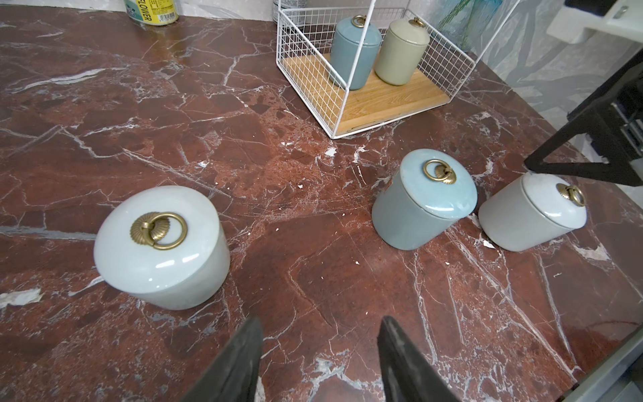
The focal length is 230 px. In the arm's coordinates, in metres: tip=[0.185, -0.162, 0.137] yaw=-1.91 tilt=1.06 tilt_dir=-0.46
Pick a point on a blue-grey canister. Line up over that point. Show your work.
Blue-grey canister: pixel (429, 196)
Going straight down, the gripper lands at: (289, 343)
Gap right in the picture ≈ 0.115 m
Gap up in the picture ≈ 0.107 m
Picture right, in the arm's axes = (cos(yaw), sin(yaw)) = (cos(-1.91), sin(-1.91)) = (-0.333, -0.943)
Picture up, in the arm's axes = (-sin(yaw), cos(yaw)) = (0.943, -0.333)
Move = gap right × picture right + gap up × picture up = 0.115 × (-0.333, -0.943) + 0.107 × (0.943, -0.333) = (0.063, -0.144) m
Target = tip + move = (0.185, -0.162) + (0.063, -0.144) = (0.248, -0.306) m
Length of the move = √(0.063² + (-0.144)²) = 0.157 m
Lined up before the move (within 0.02 m)? 0.157 ≥ 0.02, so no
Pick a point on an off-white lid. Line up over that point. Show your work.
Off-white lid: pixel (139, 268)
Going straight down, the gripper lands at: (289, 343)
Gap right in the picture ≈ -0.102 m
Gap up in the picture ≈ 0.033 m
Picture right, in the arm's axes = (cos(yaw), sin(yaw)) = (cos(-1.91), sin(-1.91)) = (-0.333, -0.943)
Picture up, in the arm's axes = (-sin(yaw), cos(yaw)) = (0.943, -0.333)
Move = gap right × picture right + gap up × picture up = -0.102 × (-0.333, -0.943) + 0.033 × (0.943, -0.333) = (0.065, 0.085) m
Target = tip + move = (0.185, -0.162) + (0.065, 0.085) = (0.250, -0.077) m
Length of the move = √(0.065² + 0.085²) = 0.107 m
Lined up before the move (within 0.02 m)? 0.107 ≥ 0.02, so no
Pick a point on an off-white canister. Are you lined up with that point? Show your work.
Off-white canister: pixel (537, 210)
Going straight down, the gripper lands at: (289, 343)
Gap right in the picture ≈ 0.260 m
Gap up in the picture ≈ 0.118 m
Picture right, in the arm's axes = (cos(yaw), sin(yaw)) = (cos(-1.91), sin(-1.91)) = (-0.333, -0.943)
Picture up, in the arm's axes = (-sin(yaw), cos(yaw)) = (0.943, -0.333)
Move = gap right × picture right + gap up × picture up = 0.260 × (-0.333, -0.943) + 0.118 × (0.943, -0.333) = (0.025, -0.284) m
Target = tip + move = (0.185, -0.162) + (0.025, -0.284) = (0.210, -0.446) m
Length of the move = √(0.025² + (-0.284)²) = 0.285 m
Lined up (within 0.02 m)? 0.285 ≥ 0.02, so no
